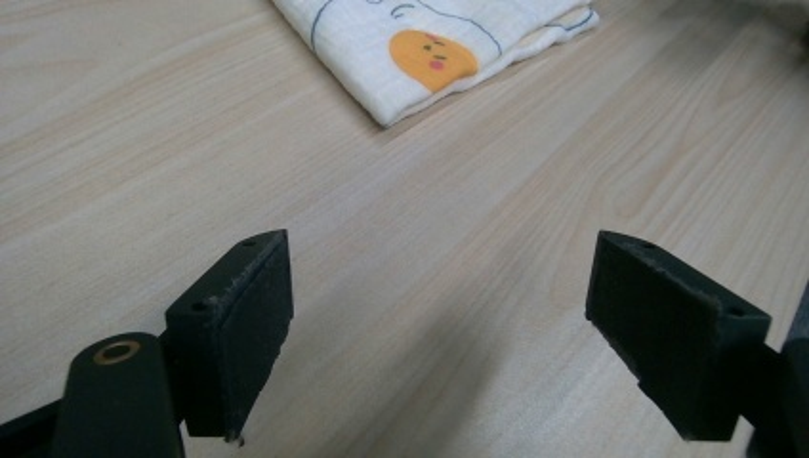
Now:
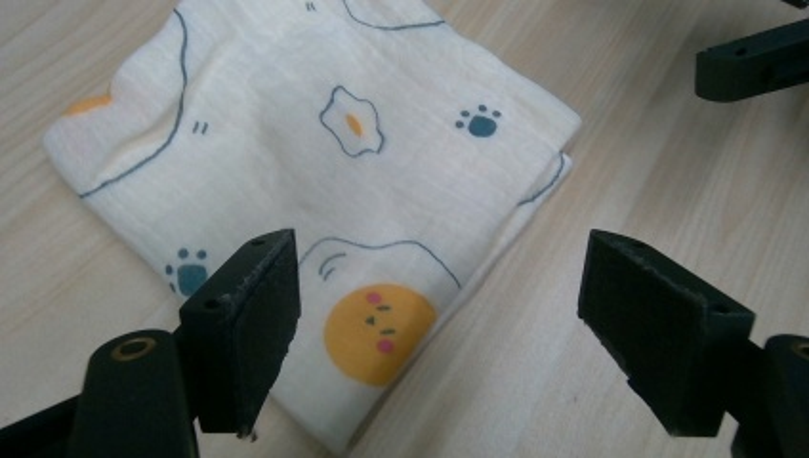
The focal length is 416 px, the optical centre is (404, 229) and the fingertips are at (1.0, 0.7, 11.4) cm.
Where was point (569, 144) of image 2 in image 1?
[598, 5]
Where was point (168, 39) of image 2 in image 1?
out of view
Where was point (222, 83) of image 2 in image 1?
out of view
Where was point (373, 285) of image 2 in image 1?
[431, 34]
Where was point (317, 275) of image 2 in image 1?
[389, 14]
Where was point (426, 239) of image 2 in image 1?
[478, 18]
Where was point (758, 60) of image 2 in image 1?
out of view
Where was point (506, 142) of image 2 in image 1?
out of view
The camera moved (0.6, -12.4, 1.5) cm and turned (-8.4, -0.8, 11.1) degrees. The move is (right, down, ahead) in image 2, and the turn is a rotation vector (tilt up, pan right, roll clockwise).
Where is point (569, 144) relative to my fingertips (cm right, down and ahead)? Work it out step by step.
Same point in image 1: (598, 5)
Lens distortion: small
Corrected for the turn = (598, 5) rotated by (8.4, 0.8, -11.1) degrees = (568, -122)
Shift in y = -122 - 144 = -266 px
Pixels from centre = -122 - 229 = -351 px
Depth = (focal length · move down - pixels from centre · move ahead) / shift = (416 · (-12.4) - (-351) · 1.5) / (-266) = (-5158.4 - (-526.5)) / (-266) = -4631.9 / (-266) = 17.4 cm
Right of the camera = (x - centre x) · depth / focal length = (569 - 404) · 17.4 / 416 = 6.9 cm
Down from the camera = (y - centre y) · depth / focal length = (144 - 229) · 17.4 / 416 = -3.6 cm
From the fingertips = (right, down, depth) - fingertips = (6.9, -3.6, 17.4) - (1.0, 0.7, 11.4) = (5.9, -4.3, 6.0) cm
Would the fingertips close on that exact spot? no
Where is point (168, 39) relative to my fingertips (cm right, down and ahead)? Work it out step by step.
Same point in image 1: out of view, so can't triangulate
Depth by eye ≈ 15.1 cm
Right of the camera ≈ -8.7 cm
Down from the camera ≈ -7.0 cm
From the fingertips = (right, down, depth) - fingertips = (-8.7, -7.0, 15.1) - (1.0, 0.7, 11.4) = (-9.7, -7.7, 3.7) cm
Would the fingertips close on that exact spot? no
